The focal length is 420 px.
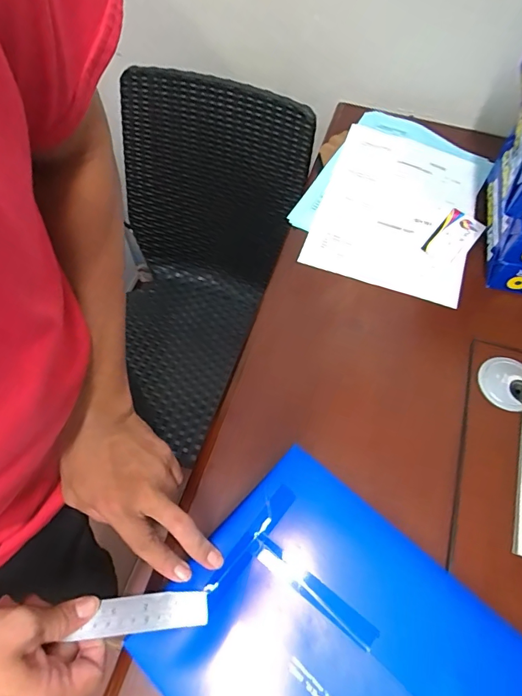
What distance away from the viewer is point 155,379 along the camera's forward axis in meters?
0.858

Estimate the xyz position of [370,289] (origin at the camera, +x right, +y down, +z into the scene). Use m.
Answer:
(0.147, -0.079, 0.574)

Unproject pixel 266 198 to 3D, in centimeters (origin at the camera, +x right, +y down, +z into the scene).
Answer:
(1.1, -28.6, 81.0)

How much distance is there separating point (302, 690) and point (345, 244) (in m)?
0.501

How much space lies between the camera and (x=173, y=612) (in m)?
0.348

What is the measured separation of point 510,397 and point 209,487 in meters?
0.365

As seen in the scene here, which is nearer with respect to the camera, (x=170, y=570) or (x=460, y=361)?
(x=170, y=570)

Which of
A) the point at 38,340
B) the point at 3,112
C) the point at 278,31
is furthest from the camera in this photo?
the point at 278,31

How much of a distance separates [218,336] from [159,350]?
0.425ft

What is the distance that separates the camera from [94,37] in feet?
0.832

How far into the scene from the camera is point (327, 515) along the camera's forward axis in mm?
387

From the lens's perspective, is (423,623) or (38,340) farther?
(423,623)

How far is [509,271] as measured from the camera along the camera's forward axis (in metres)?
0.546

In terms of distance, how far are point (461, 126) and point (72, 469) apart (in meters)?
0.822

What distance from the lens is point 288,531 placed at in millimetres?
380

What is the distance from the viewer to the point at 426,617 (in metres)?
0.347

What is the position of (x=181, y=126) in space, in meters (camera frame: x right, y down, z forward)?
(-0.143, -0.397, 0.762)

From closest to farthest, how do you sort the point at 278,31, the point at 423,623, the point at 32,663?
the point at 32,663
the point at 423,623
the point at 278,31

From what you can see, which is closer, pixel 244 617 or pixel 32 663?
pixel 32 663

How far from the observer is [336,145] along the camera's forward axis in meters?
0.698

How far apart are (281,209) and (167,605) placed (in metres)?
0.676

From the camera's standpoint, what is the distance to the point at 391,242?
608 millimetres
